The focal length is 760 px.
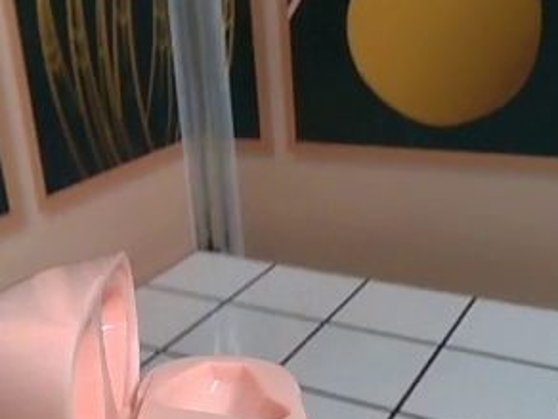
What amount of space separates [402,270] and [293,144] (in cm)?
17.3

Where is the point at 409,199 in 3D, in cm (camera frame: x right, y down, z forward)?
(12.8, -0.9, 76.4)

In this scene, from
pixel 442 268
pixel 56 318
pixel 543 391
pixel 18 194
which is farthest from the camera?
pixel 442 268

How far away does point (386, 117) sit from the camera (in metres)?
0.751

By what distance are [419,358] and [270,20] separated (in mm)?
381

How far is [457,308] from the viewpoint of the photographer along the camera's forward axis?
0.661 m

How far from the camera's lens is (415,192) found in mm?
758

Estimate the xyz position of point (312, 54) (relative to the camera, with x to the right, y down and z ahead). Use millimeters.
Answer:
(32, -155, 769)

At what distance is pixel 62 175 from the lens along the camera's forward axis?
2.215 ft

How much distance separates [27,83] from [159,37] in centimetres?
18.9

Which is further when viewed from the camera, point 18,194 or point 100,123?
point 100,123

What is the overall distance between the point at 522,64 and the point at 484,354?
25.8 centimetres

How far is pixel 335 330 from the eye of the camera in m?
0.634

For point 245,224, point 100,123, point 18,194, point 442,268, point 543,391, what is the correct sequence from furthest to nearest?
point 245,224 > point 442,268 > point 100,123 > point 18,194 > point 543,391

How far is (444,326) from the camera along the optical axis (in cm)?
63.2

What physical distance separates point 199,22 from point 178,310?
1.014 ft

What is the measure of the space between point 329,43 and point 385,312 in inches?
10.76

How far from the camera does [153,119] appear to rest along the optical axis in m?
0.783

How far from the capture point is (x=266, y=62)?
2.612 feet

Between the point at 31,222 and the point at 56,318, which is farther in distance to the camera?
the point at 31,222

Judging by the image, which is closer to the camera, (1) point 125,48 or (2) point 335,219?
(1) point 125,48

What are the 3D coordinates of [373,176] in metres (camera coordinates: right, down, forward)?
(0.094, -0.032, 0.776)

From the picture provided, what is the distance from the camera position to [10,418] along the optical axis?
0.063 meters
